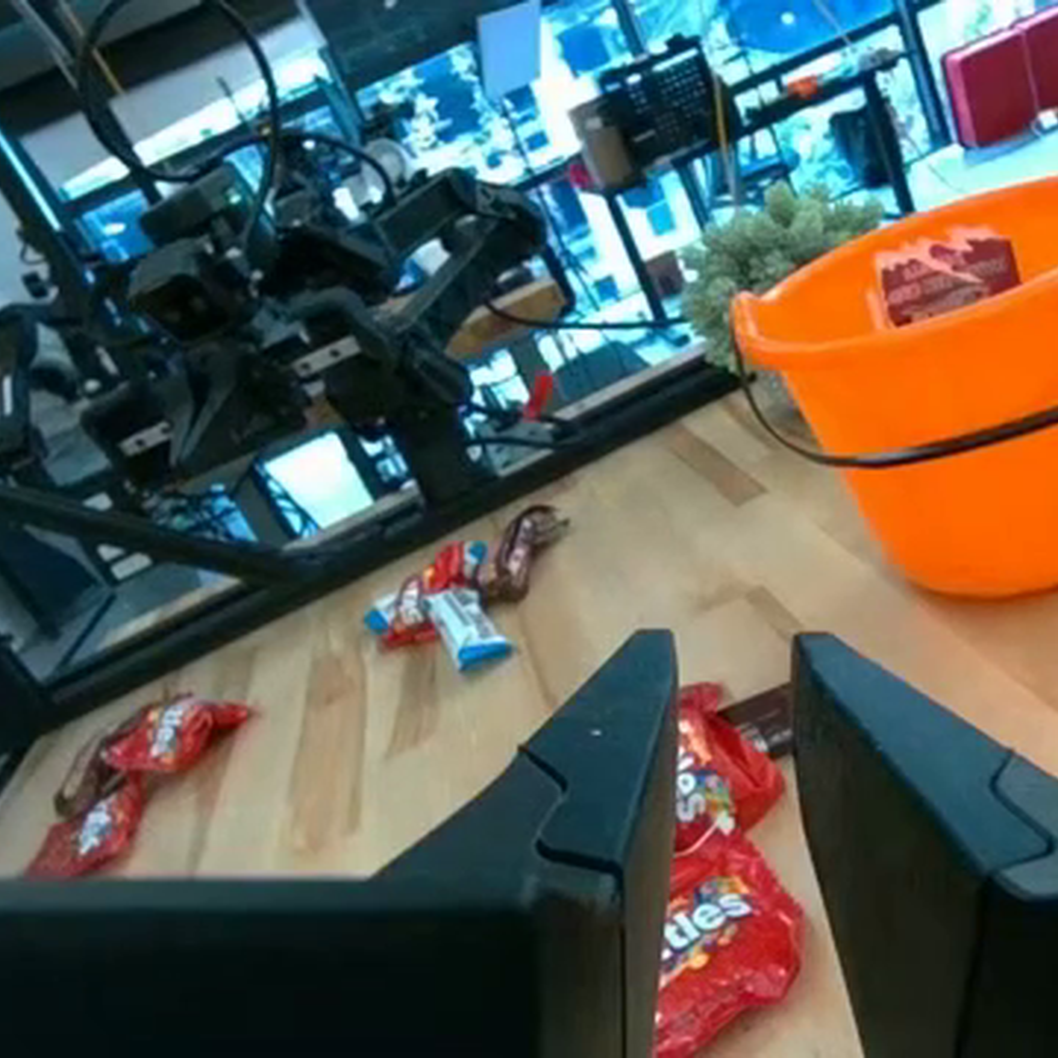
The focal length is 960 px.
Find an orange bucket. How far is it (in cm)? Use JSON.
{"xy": [1000, 518], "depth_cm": 35.4}
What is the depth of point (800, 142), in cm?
364.0
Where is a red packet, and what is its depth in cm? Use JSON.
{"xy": [733, 915], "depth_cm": 29.6}
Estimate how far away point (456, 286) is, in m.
0.786
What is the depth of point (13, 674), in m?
0.695
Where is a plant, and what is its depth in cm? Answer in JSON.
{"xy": [750, 251], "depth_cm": 59.8}
